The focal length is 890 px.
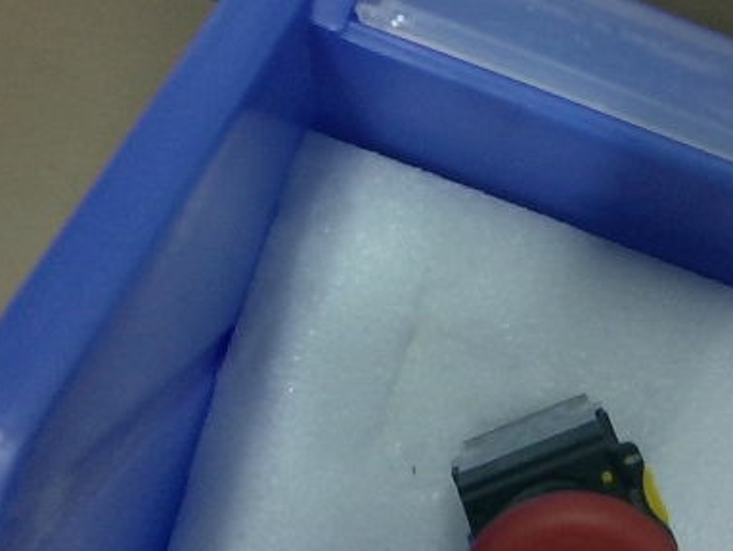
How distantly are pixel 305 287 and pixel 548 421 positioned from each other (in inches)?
2.55

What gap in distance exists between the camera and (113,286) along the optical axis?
12.2 centimetres

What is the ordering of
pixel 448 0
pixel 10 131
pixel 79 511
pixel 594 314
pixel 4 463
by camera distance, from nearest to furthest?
pixel 4 463 → pixel 79 511 → pixel 448 0 → pixel 594 314 → pixel 10 131

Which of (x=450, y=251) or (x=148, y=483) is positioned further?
(x=450, y=251)

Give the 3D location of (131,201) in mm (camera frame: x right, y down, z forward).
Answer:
(-33, -10, 130)

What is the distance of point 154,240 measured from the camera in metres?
0.129

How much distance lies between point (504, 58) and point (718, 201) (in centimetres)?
5.4

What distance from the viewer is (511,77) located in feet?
0.552

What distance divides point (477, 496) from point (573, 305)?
0.052 m

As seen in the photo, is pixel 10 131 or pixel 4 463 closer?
pixel 4 463

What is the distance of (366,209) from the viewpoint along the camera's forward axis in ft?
0.689

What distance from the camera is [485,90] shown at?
0.560 feet

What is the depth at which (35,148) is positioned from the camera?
24.2 centimetres

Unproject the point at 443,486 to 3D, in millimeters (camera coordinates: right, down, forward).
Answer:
(19, 51, 215)

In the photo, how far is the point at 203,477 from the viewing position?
8.70 inches

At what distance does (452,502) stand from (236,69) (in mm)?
119

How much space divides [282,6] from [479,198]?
0.070 metres

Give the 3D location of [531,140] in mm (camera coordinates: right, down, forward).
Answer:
(34, -28, 182)

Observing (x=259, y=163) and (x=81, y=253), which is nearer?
(x=81, y=253)

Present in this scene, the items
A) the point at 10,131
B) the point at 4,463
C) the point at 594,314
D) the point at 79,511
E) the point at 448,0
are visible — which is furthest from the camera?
the point at 10,131

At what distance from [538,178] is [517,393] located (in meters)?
0.053

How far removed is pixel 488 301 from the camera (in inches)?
8.28

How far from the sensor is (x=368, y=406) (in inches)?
8.46
